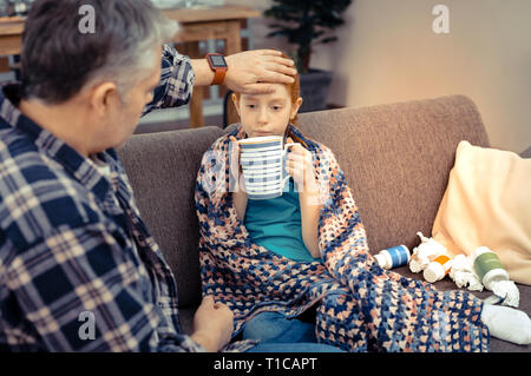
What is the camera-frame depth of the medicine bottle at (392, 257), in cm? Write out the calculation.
Edge pixels: (377, 262), (410, 252)
Real span across the line of sight ~ 10.9 cm
Span in the image = sqrt((410 - 377)**2 + (262 - 252)**2) = 34 px
Focal length ~ 570 px
Depth = focal length * real span / span in the image = 570 * 10.9 / 34 = 182.7 cm
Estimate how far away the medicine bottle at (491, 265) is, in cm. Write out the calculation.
Edge pixels: (478, 247), (499, 281)
Real span across the line of sight ~ 11.6 cm
Span in the image = sqrt((499 - 478)**2 + (281 - 247)**2) = 40 px
Depth = focal length * real span / span in the image = 570 * 11.6 / 40 = 165.3 cm
